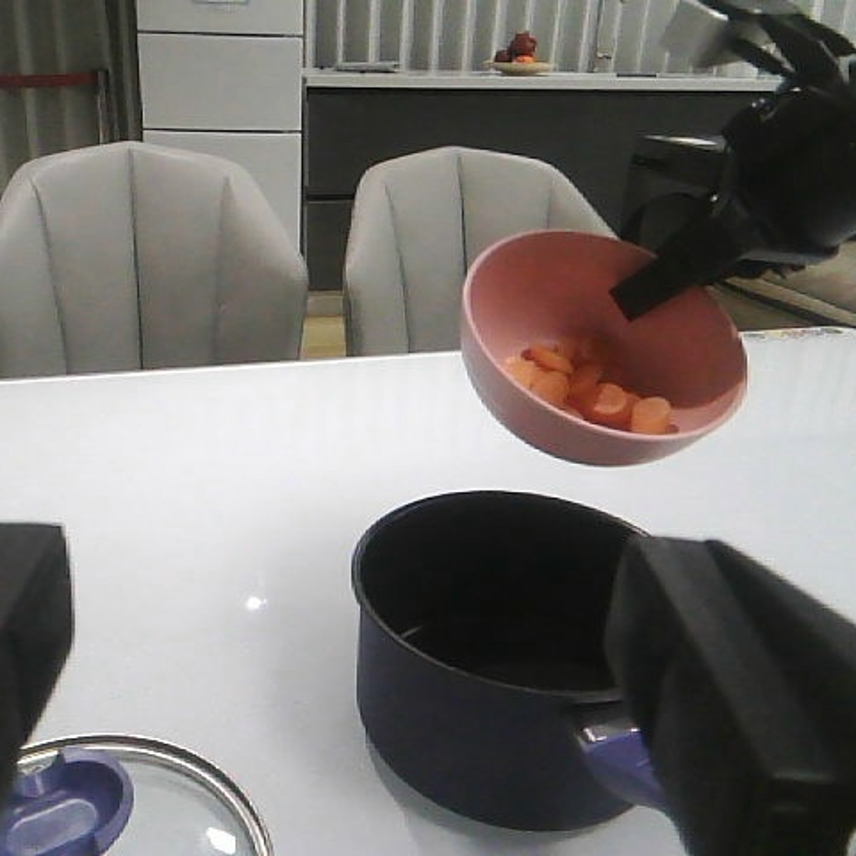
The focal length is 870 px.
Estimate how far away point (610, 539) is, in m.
0.469
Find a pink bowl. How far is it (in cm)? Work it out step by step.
Location: (537, 286)
Endpoints: (462, 347), (742, 347)
Span in the image = 742 - 462 = 280 px
True span ~ 13.0 cm
Distance from the camera = focal length * true span / span in the image = 870 * 13.0 / 280 = 40.4 cm
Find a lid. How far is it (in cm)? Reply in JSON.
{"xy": [93, 794], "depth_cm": 35.0}
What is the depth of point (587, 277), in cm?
44.9
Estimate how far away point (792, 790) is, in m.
0.072
